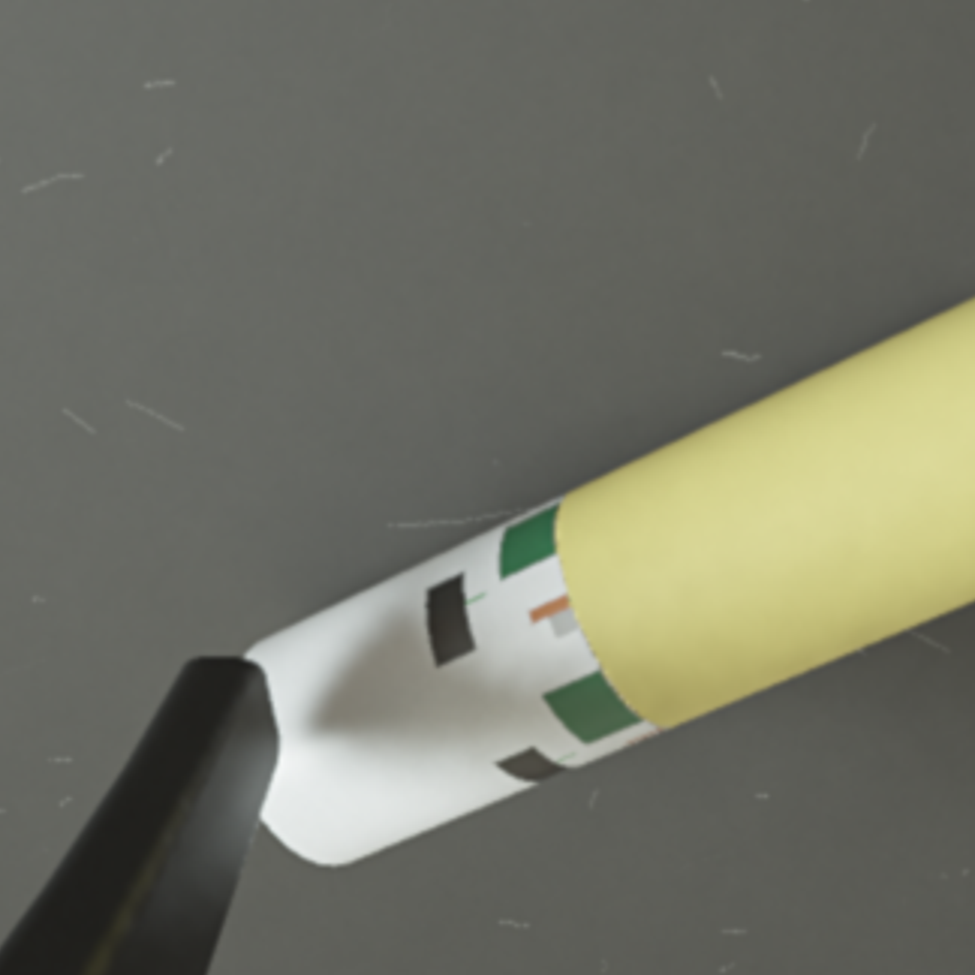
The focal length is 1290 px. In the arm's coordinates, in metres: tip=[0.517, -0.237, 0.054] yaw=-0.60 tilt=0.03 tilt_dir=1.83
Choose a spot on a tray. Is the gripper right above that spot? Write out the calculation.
Tray: pixel (597, 173)
Going straight down, the gripper lands at: (704, 691)
Gap right in the picture ≈ -0.008 m
Gap up in the picture ≈ 0.035 m
Picture right, in the arm's axes = (cos(yaw), sin(yaw)) = (cos(-0.60), sin(-0.60)) = (0.825, -0.565)
Picture up, in the arm's axes = (-sin(yaw), cos(yaw)) = (0.565, 0.825)
Move = gap right * picture right + gap up * picture up = -0.008 * (0.825, -0.565) + 0.035 * (0.565, 0.825) = (0.013, 0.033) m
New position = tip + move = (0.517, -0.237) + (0.013, 0.033) = (0.530, -0.204) m
Length of the move = sqrt(0.013^2 + 0.033^2) = 0.035 m
Lined up (within 0.02 m)? 0.035 >= 0.02, so no
